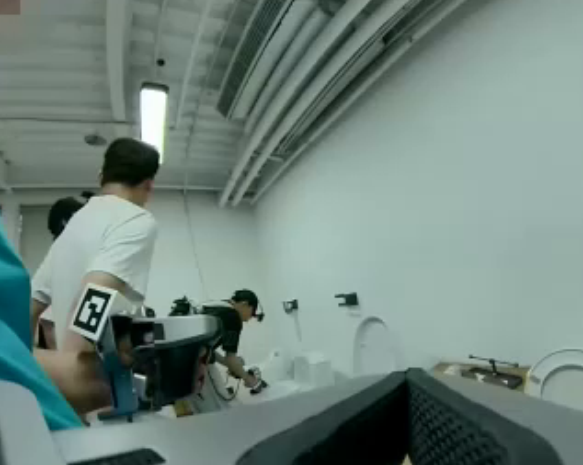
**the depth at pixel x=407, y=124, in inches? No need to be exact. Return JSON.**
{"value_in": 60}

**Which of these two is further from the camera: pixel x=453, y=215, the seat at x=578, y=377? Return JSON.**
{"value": "pixel x=453, y=215"}

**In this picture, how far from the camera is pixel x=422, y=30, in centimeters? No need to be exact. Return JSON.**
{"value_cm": 128}

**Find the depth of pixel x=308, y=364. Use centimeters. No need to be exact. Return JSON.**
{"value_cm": 223}

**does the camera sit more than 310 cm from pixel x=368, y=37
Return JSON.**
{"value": false}

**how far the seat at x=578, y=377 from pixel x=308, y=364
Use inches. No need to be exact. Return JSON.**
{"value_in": 78}

